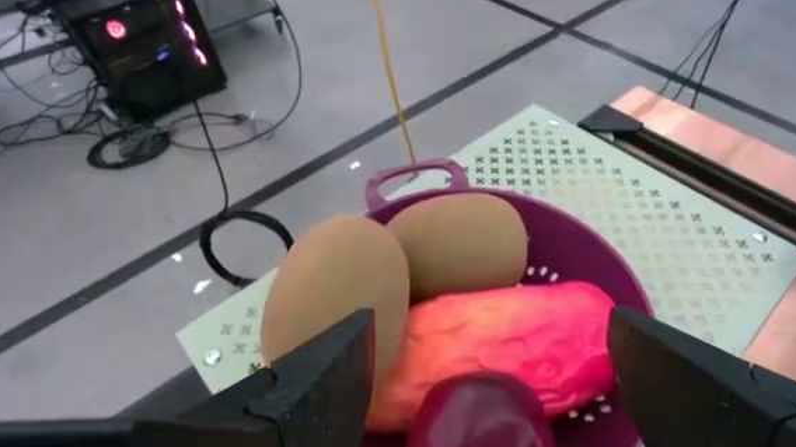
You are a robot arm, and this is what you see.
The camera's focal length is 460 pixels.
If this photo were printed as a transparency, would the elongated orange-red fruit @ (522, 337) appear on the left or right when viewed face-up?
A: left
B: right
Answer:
B
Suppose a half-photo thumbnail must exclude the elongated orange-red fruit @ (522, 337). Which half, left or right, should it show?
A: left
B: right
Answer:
A
